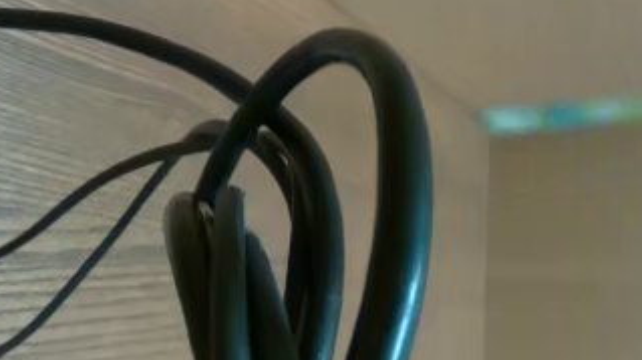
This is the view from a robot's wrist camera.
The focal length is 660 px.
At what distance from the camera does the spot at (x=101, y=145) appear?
40.3 centimetres.

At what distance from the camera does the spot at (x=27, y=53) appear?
36.4 centimetres.

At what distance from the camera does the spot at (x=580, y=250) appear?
91.2 centimetres.

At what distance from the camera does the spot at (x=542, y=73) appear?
81.2 centimetres.

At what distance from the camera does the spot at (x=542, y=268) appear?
93.7 centimetres.

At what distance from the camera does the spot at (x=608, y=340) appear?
86.8 centimetres.

